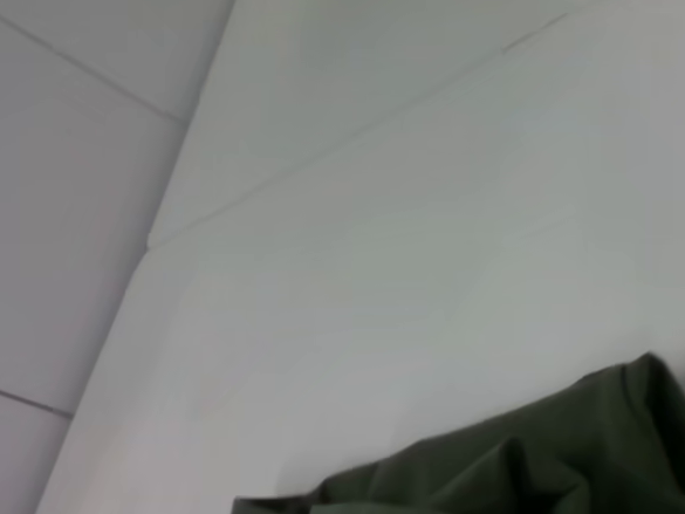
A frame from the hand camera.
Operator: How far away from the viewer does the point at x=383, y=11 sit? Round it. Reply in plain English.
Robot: The camera sees the point at x=383, y=11 at a depth of 58 centimeters.
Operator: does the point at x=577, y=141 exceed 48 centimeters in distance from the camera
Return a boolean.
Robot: False
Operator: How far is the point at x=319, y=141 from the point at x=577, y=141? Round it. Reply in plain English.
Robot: The direct distance between the point at x=319, y=141 and the point at x=577, y=141 works out to 27 centimeters.
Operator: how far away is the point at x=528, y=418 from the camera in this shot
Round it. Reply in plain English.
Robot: The distance between the camera and the point at x=528, y=418 comes out to 27 centimeters.
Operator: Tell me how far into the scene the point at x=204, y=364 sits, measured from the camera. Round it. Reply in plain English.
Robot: The depth of the point at x=204, y=364 is 55 centimeters.
